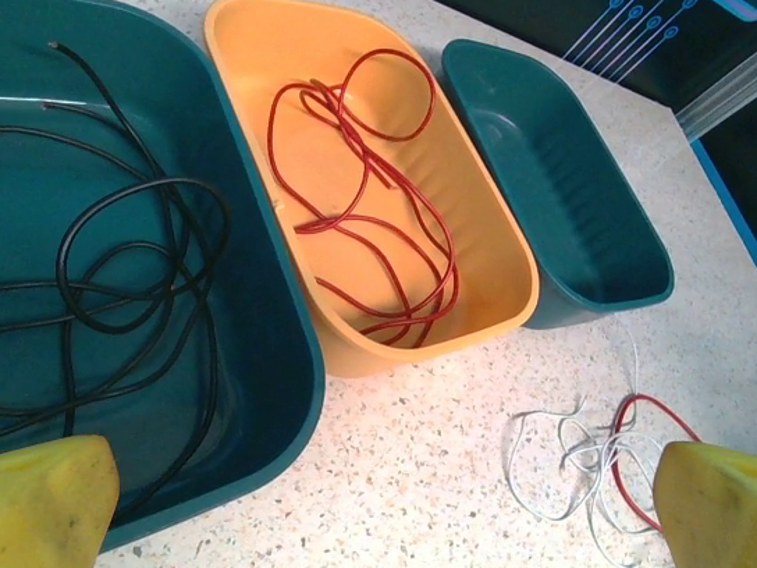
Operator: As the image shows it, is the orange bin @ 269,42 left or right of the back teal tray @ 6,201?
Robot: Right
Operator: To head to the back teal tray @ 6,201, should the orange bin @ 269,42 move down or up in the image?
Robot: Down
Operator: Will the fingertips go beyond the orange bin @ 269,42 if the gripper is pushed forward 10cm? True or false?
Robot: False
Operator: After the gripper moves 30cm in its pointing direction, are the fingertips beyond the point level with the back teal tray @ 6,201? True or false?
Robot: True
